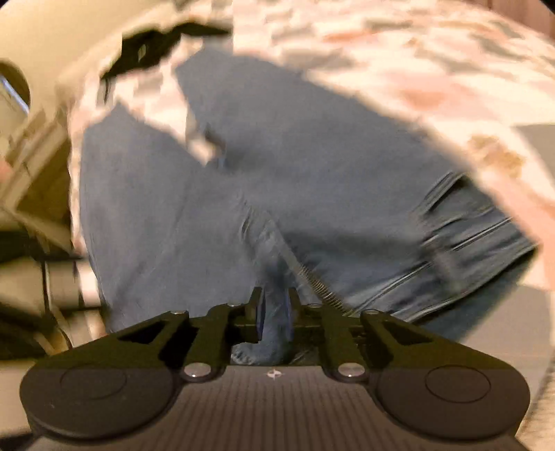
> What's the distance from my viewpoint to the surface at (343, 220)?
~19.3 centimeters.
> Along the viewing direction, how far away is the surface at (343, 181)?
~22.0 centimeters.
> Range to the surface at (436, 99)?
~26.7 centimeters.
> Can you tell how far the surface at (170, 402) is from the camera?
~4.4 centimeters.
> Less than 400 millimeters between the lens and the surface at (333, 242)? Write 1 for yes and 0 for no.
1
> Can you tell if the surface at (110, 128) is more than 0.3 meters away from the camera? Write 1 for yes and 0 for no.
1
